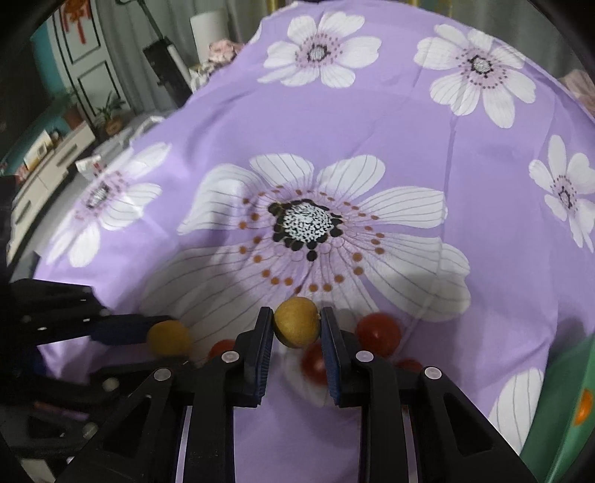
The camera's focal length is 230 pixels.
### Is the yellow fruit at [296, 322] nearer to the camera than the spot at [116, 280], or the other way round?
the yellow fruit at [296, 322]

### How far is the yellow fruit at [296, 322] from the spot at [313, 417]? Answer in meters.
about 0.068 meters

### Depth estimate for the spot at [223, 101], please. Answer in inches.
about 12.5 inches

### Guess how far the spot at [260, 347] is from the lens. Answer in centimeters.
about 8.6 centimeters

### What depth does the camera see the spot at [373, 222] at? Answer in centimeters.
about 16.2 centimeters

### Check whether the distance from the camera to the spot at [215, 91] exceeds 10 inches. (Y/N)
Y

